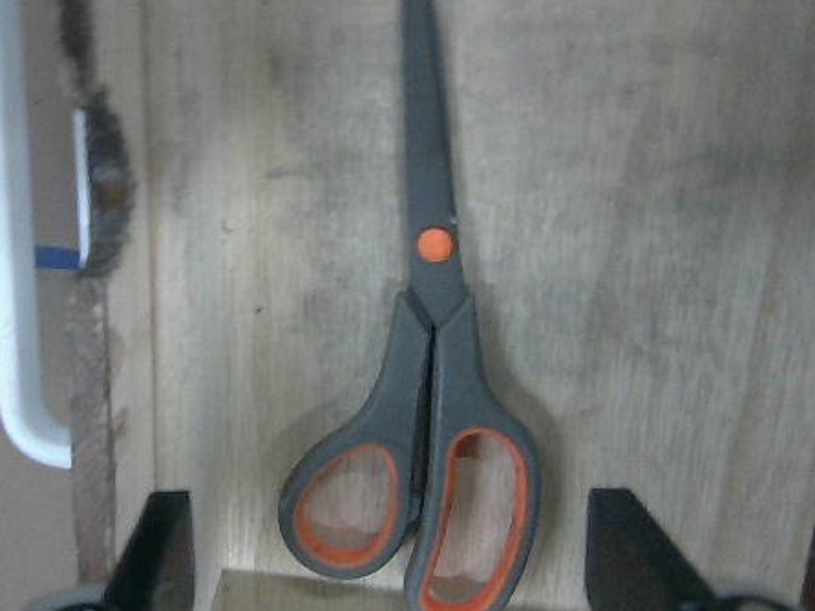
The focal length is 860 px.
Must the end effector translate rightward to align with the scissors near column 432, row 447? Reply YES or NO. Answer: YES
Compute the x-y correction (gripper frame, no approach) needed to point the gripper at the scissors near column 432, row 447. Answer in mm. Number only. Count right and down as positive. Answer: 18, 28
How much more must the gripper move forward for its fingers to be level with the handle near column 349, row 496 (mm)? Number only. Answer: 120
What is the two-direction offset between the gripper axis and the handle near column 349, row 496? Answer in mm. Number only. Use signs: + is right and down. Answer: -8, 51
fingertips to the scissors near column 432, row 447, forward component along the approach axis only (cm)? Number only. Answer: 10.6
